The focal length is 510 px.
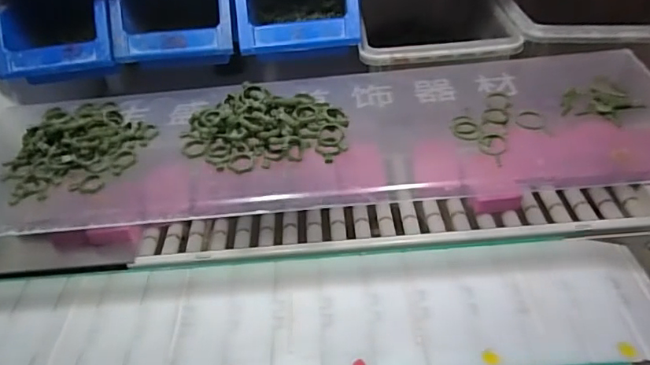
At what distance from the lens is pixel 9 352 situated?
0.408 meters

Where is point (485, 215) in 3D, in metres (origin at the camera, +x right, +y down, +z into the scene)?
(0.152, 0.031, 0.491)

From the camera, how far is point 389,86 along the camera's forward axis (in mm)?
483

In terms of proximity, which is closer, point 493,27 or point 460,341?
point 460,341

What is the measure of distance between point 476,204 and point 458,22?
0.270m

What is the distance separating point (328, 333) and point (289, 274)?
68 mm

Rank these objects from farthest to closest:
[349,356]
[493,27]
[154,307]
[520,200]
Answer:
[493,27] → [520,200] → [154,307] → [349,356]

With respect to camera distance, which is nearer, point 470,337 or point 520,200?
point 470,337

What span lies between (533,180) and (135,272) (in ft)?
1.276

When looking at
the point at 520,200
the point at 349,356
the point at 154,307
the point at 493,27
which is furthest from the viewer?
the point at 493,27

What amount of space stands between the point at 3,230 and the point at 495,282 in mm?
389

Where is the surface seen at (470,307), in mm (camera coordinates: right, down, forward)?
(113, 98, 406)

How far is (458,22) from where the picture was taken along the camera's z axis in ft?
2.109

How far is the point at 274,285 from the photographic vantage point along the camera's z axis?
43.9 cm

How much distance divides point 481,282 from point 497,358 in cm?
6.4

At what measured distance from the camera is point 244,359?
38.9 cm

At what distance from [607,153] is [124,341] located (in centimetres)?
46.9

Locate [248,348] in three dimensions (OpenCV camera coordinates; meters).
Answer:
(-0.059, 0.127, 0.396)

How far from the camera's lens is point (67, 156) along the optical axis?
0.413 meters

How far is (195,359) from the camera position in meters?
0.391

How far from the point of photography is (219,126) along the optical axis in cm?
42.1

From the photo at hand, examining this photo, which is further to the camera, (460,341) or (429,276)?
(429,276)

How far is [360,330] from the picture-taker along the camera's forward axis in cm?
40.0
